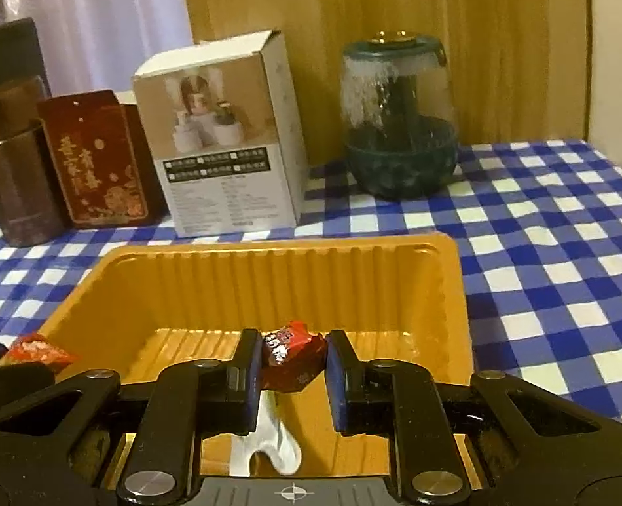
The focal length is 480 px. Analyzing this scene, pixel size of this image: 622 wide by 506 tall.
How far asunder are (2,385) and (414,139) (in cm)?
42.0

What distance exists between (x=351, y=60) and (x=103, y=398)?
1.449 feet

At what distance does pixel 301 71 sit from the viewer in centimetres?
55.4

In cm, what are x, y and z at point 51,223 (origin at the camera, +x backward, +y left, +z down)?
(-54.2, 31.8, -3.3)

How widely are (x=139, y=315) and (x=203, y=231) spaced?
0.505ft

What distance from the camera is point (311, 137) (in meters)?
0.598

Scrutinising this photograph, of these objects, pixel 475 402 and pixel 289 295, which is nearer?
pixel 475 402

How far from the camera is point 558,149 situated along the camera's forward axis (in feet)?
1.881

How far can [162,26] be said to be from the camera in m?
1.289

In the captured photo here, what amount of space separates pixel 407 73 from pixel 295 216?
182 millimetres

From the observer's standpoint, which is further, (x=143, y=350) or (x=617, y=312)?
(x=143, y=350)

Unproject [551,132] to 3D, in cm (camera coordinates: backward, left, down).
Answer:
(-59.5, -32.8, -15.8)

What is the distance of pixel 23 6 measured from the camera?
122.0cm

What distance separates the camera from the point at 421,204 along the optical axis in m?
0.500

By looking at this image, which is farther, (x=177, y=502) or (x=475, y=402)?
(x=475, y=402)

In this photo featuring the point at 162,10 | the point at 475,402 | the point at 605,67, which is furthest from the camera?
the point at 162,10

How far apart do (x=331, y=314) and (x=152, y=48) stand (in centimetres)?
128.1

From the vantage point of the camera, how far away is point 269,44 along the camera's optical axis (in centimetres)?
44.0

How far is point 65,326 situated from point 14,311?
169 mm

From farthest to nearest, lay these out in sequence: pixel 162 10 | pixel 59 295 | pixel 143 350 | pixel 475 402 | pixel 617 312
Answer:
pixel 162 10 → pixel 59 295 → pixel 143 350 → pixel 617 312 → pixel 475 402

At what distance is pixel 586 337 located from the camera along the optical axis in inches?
12.08

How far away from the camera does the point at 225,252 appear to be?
35.5cm

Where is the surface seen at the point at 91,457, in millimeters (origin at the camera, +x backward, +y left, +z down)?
(-69, 35, 34)
